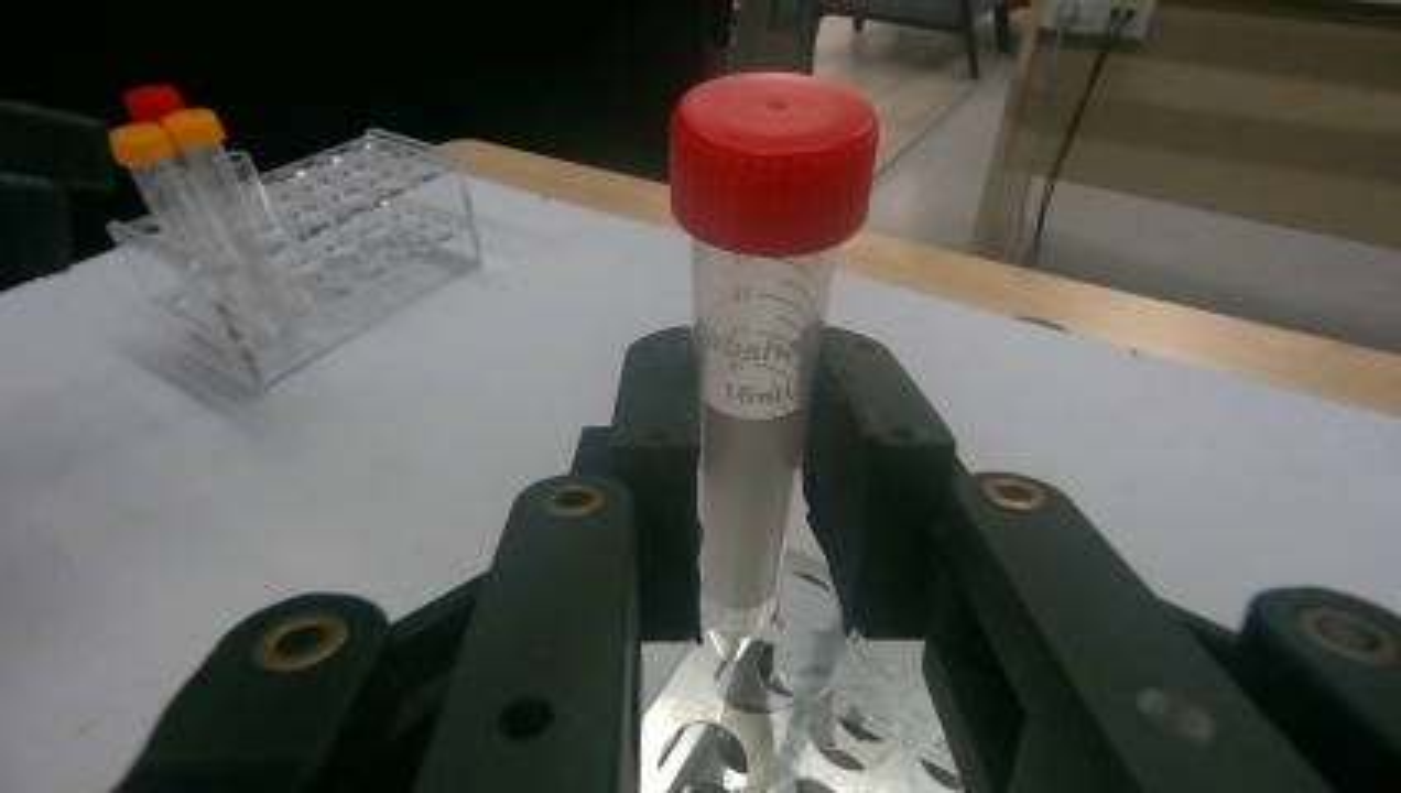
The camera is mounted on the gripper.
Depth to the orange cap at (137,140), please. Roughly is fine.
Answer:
Approximately 30 centimetres.
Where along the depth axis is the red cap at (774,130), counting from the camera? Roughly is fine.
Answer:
6 centimetres or so.
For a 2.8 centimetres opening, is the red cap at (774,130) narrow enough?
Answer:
Yes
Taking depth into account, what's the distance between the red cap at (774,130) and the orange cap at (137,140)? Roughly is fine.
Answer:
It comes to 36 centimetres.
